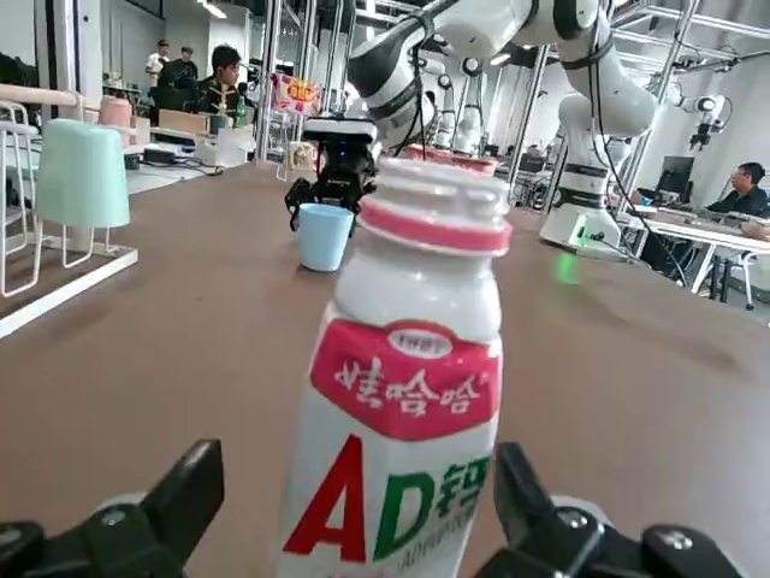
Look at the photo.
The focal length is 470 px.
To center the gripper on the bottle at (409, 408), go left or right?
=> To center on the bottle at (409, 408), the arm must translate right.
Is the bottle at (409, 408) higher or lower than the gripper's aim point in the wrist camera, and by what distance, in millimeters?
=> In the tool frame, the up-or-down offset from the tool line to the bottle at (409, 408) is 28 mm up.
